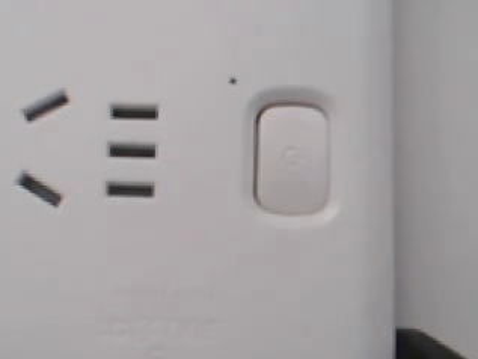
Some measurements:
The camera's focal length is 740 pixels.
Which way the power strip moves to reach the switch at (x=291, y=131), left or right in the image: right.
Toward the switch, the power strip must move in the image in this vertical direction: up.
